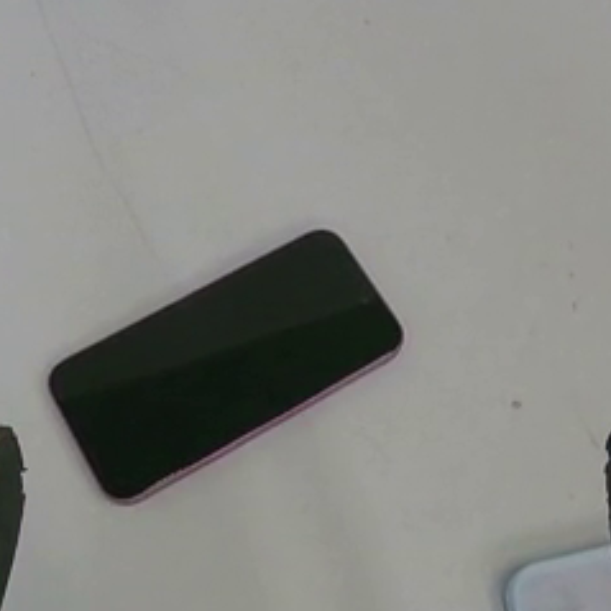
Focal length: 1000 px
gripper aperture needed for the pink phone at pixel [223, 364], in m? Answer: ~0.070 m
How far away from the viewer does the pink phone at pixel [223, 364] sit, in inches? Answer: ~17.2 in
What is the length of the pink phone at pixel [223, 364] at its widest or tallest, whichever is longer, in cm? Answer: ~14.7 cm
